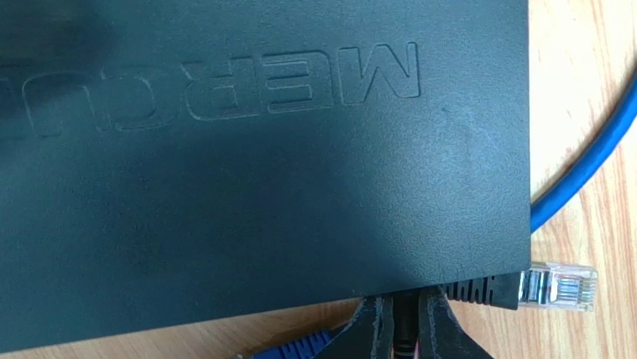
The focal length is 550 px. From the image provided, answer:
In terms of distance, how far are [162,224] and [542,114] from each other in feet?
0.327

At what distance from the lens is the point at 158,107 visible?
0.365 ft

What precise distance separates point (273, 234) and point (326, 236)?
11 mm

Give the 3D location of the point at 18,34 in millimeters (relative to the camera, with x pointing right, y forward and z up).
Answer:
(-52, 109, 25)

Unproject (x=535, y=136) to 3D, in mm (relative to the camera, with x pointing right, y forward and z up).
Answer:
(60, 145, 12)

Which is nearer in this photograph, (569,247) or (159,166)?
(159,166)

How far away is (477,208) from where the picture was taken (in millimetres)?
117

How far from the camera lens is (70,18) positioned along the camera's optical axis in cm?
10.8

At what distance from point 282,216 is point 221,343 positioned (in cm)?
6.3

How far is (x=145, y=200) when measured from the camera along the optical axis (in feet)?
0.379

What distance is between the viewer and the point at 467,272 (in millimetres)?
121

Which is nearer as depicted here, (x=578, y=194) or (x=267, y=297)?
(x=267, y=297)

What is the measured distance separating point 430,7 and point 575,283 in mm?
94

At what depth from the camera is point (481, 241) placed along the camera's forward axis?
0.119m

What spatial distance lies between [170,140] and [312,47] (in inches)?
1.29

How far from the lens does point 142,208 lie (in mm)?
116

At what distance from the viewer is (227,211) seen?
0.117 m

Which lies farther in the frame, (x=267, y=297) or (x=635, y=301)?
(x=635, y=301)

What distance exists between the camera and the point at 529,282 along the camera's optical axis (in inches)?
5.67

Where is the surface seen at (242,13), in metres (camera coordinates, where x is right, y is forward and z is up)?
(-0.013, 0.108, 0.030)

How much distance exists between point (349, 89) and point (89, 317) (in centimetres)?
7.3
